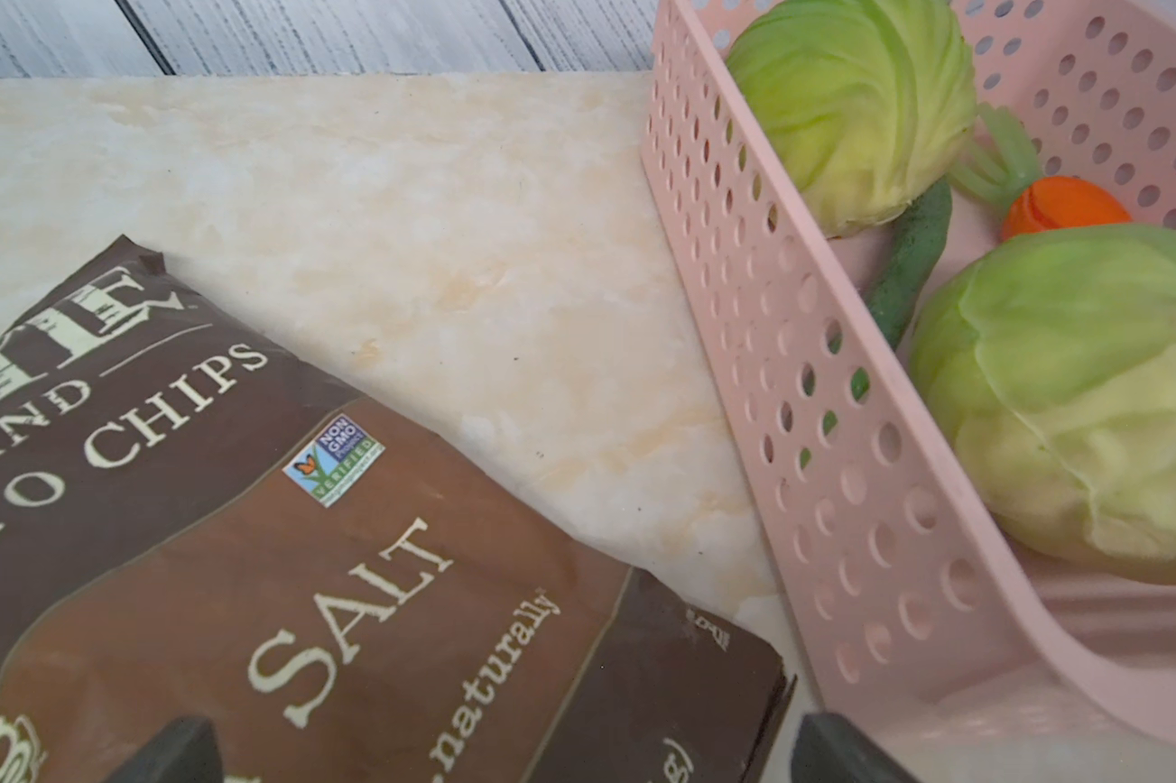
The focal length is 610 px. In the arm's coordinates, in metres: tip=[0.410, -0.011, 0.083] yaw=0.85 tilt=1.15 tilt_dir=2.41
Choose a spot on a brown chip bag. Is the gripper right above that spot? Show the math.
Brown chip bag: at (173, 573)
Spot straight below the gripper: (501, 766)
Offset right in the picture ≈ -0.076 m
Offset up in the picture ≈ 0.035 m
Picture right, in the arm's axes = (cos(yaw), sin(yaw)) = (cos(0.85), sin(0.85)) = (0.660, 0.751)
Picture up, in the arm's axes = (-sin(yaw), cos(yaw)) = (-0.751, 0.660)
Move = offset right · picture right + offset up · picture up = -0.076 · (0.660, 0.751) + 0.035 · (-0.751, 0.660) = (-0.076, -0.034) m
Goal = tip + move = (0.410, -0.011) + (-0.076, -0.034) = (0.334, -0.045) m
Length of the move = √((-0.076)² + (-0.034)²) = 0.083 m
Lined up (within 0.02 m)? 0.083 ≥ 0.02, so no
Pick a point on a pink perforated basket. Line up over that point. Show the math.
Pink perforated basket: at (819, 461)
Spot straight below the gripper: (501, 766)
Offset right in the picture ≈ 0.075 m
Offset up in the picture ≈ 0.058 m
Picture right, in the arm's axes = (cos(yaw), sin(yaw)) = (cos(0.85), sin(0.85)) = (0.660, 0.751)
Picture up, in the arm's axes = (-sin(yaw), cos(yaw)) = (-0.751, 0.660)
Move = offset right · picture right + offset up · picture up = 0.075 · (0.660, 0.751) + 0.058 · (-0.751, 0.660) = (0.006, 0.095) m
Goal = tip + move = (0.410, -0.011) + (0.006, 0.095) = (0.416, 0.084) m
Length of the move = √(0.006² + 0.095²) = 0.095 m
Lined up to begin with (within 0.02 m)? 0.095 ≥ 0.02, so no
